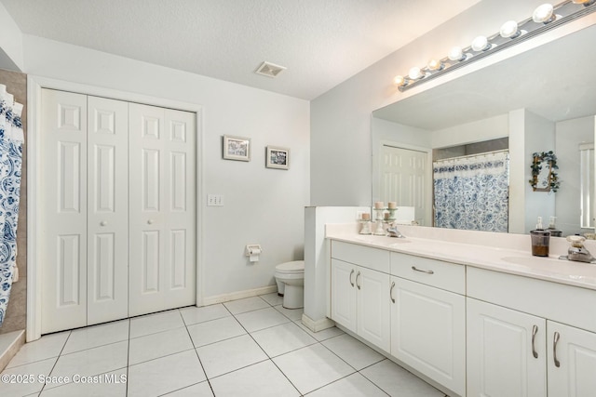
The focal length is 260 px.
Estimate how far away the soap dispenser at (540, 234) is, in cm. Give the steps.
Edge pixels: (540, 216), (540, 256)
Real size ~ 20.8 cm
Size in the image = 256 - 216 = 40 px
Depth = focal length * real size / size in the image = 260 * 20.8 / 40 = 135.2 cm
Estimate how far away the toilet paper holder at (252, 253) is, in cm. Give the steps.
Edge pixels: (253, 244), (253, 262)
Real size ~ 20.5 cm
Size in the image = 262 - 244 = 18 px
Depth = focal length * real size / size in the image = 260 * 20.5 / 18 = 296.1 cm
